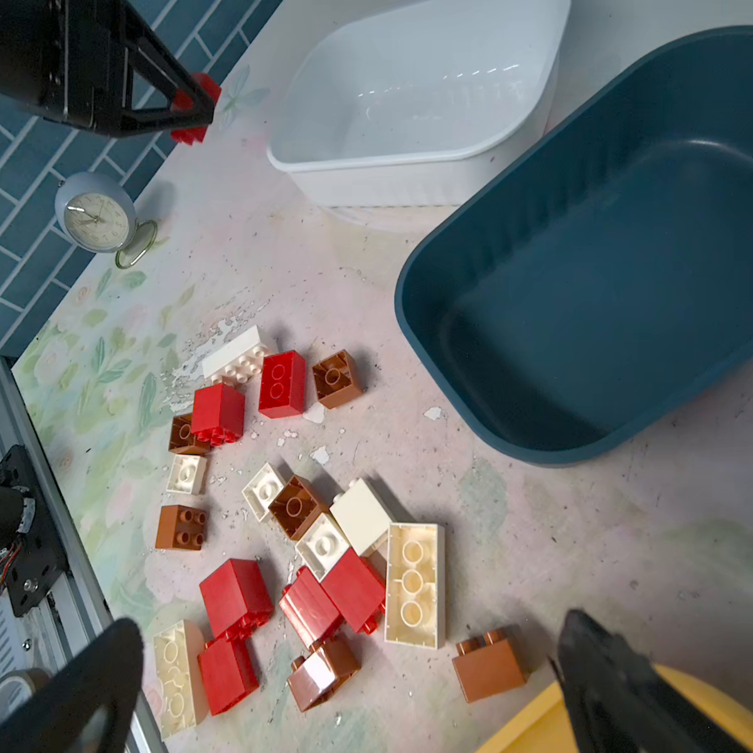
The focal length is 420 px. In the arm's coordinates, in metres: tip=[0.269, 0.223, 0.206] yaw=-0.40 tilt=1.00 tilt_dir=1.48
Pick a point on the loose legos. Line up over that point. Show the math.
Loose legos: at (236, 597)
Where the gripper would land: (479, 623)
Error right in the picture ≈ -0.156 m
Error up in the picture ≈ 0.015 m
Picture right, in the arm's axes = (cos(yaw), sin(yaw)) = (cos(-0.40), sin(-0.40)) = (0.921, -0.389)
Picture up, in the arm's axes = (-sin(yaw), cos(yaw)) = (0.389, 0.921)
Move = error right · picture right + error up · picture up = -0.156 · (0.921, -0.389) + 0.015 · (0.389, 0.921) = (-0.138, 0.074) m
Target = tip + move = (0.269, 0.223) + (-0.138, 0.074) = (0.131, 0.297) m
Length of the move = √((-0.138)² + 0.074²) = 0.157 m
Lined up to begin with (within 0.02 m)? 0.157 ≥ 0.02, so no
